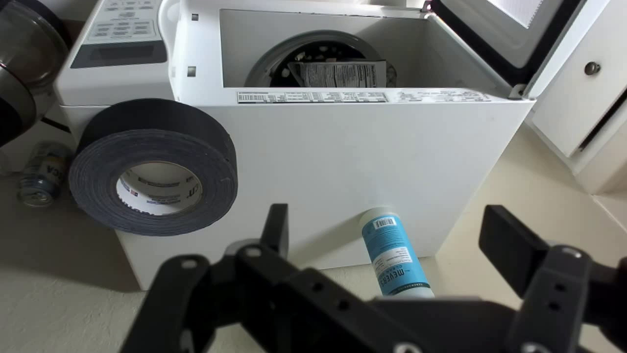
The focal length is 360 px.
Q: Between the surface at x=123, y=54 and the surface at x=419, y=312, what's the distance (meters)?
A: About 0.363 meters, straight-line.
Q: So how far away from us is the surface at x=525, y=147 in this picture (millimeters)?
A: Close to 989 millimeters.
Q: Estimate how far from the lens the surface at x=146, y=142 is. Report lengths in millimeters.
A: Depth: 318 millimeters.
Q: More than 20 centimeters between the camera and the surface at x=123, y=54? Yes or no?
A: yes
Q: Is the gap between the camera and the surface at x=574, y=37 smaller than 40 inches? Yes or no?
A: yes
